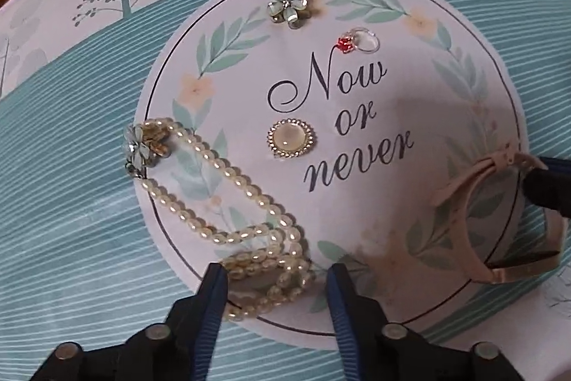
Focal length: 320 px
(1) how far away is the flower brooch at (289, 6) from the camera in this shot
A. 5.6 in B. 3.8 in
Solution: A.
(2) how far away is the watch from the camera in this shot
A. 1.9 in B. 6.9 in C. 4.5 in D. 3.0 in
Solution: C.
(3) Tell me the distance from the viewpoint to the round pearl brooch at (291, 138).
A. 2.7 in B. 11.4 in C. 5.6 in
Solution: C.
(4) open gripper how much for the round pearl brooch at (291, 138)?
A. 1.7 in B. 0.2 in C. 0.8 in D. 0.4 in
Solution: C.
